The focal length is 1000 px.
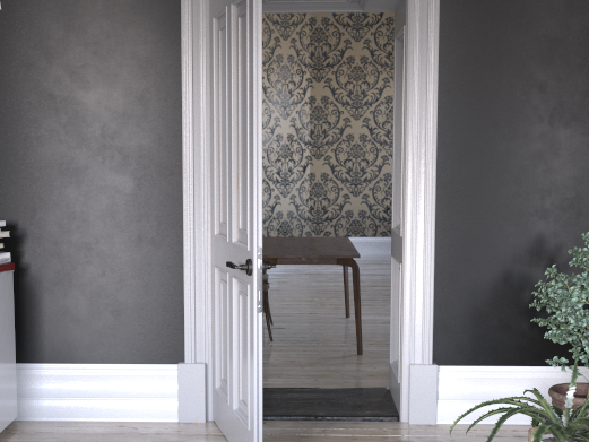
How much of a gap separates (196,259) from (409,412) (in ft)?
4.83

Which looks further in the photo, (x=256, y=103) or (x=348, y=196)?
(x=348, y=196)

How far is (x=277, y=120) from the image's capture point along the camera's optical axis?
14.2 meters

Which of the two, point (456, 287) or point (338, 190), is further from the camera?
point (338, 190)

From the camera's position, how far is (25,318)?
5614 millimetres

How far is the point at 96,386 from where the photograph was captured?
5.62 metres

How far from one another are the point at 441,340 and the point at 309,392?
3.36 ft

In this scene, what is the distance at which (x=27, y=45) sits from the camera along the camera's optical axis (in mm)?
5518

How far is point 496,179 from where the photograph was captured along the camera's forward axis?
18.3ft

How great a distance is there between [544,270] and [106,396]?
255cm

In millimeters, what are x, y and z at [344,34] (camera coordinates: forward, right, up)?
(14486, 702, 2645)

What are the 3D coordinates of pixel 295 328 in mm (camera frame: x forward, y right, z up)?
(8746, 9, -942)

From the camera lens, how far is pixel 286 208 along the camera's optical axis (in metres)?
14.4

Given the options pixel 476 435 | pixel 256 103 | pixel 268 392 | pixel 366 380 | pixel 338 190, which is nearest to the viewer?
pixel 256 103

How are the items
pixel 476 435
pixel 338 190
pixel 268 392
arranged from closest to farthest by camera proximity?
1. pixel 476 435
2. pixel 268 392
3. pixel 338 190

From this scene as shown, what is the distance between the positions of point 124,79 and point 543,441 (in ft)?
11.6

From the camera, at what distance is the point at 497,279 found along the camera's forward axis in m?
5.60

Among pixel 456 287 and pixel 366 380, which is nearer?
pixel 456 287

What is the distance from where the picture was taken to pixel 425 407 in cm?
559

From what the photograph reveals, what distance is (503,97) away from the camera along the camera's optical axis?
554 cm

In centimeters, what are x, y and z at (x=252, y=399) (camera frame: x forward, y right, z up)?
(462, -19, -83)

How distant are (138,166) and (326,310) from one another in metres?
4.56

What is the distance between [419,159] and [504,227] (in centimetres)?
60
